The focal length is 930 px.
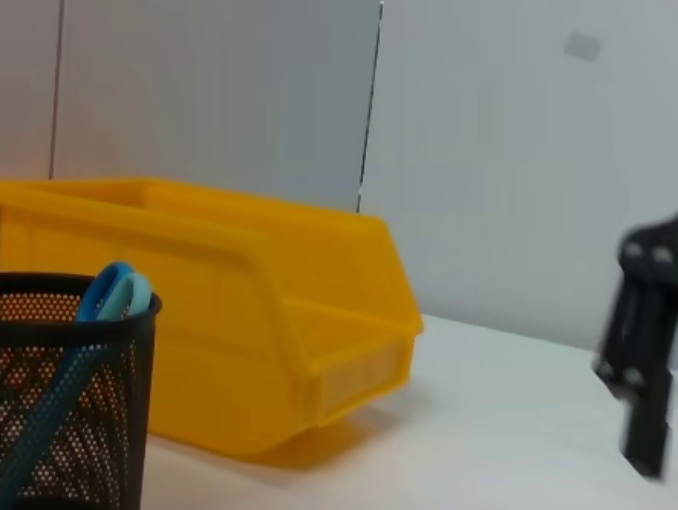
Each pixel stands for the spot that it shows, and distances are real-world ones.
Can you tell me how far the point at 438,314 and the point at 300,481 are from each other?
16.85 inches

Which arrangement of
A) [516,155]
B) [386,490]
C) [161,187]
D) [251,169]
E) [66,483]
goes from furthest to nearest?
1. [516,155]
2. [251,169]
3. [161,187]
4. [386,490]
5. [66,483]

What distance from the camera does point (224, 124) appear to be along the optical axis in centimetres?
68.8

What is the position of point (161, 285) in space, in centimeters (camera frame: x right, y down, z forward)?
(-8.8, 1.5, 46.9)

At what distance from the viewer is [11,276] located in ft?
1.213

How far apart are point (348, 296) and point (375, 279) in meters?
0.021

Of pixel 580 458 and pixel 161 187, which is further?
pixel 161 187

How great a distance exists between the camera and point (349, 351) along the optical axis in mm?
474

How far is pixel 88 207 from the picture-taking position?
48.2 centimetres

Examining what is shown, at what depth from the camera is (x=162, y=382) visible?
0.480 metres

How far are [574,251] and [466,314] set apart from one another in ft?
0.380

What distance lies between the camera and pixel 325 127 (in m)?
0.815

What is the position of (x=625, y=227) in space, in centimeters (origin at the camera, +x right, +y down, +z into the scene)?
(24.4, -2.3, 78.8)

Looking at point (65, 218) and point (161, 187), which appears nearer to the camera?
point (65, 218)

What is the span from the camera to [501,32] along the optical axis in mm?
818

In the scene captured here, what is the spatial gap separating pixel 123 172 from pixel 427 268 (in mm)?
348

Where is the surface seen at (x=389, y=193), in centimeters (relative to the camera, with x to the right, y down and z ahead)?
(4.8, -5.8, 87.6)

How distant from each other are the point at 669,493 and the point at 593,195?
35.4 centimetres

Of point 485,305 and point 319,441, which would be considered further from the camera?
point 485,305

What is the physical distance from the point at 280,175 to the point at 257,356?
0.339 m

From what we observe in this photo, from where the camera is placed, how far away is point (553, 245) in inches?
32.11

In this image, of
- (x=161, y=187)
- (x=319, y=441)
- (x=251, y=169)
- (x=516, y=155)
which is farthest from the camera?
(x=516, y=155)

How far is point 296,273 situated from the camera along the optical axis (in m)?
0.571
